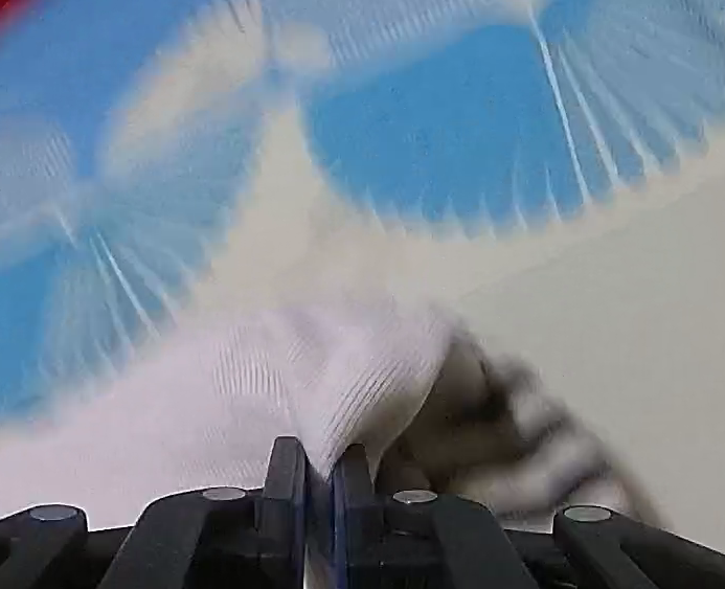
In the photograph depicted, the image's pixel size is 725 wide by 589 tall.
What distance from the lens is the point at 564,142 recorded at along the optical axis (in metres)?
0.33

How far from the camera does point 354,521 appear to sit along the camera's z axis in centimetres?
9.8

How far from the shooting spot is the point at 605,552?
8.2cm

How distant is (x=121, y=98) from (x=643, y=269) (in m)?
0.42

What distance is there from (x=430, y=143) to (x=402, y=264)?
69 mm

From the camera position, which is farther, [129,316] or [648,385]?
[129,316]

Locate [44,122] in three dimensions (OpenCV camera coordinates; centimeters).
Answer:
(-26.1, -14.1, 60.0)

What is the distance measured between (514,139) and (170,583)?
1.004 ft

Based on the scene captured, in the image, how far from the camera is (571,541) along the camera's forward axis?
0.09 m

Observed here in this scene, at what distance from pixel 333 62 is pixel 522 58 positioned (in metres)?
0.13

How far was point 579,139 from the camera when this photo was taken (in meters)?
0.33

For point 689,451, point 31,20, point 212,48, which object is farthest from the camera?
point 31,20

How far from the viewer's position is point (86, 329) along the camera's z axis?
0.43 metres

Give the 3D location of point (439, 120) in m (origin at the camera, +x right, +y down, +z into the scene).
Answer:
(0.039, -0.086, 0.381)

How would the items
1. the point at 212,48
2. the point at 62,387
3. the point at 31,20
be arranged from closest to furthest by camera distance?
the point at 62,387 < the point at 212,48 < the point at 31,20

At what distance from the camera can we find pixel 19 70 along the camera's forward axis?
696 mm

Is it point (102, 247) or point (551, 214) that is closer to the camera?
point (551, 214)

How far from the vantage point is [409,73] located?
411 mm

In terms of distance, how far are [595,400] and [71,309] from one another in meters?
0.31

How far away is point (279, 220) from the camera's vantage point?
39.8 cm

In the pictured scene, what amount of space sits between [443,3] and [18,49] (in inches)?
19.98

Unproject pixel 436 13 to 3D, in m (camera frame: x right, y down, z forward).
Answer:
(0.044, -0.162, 0.432)
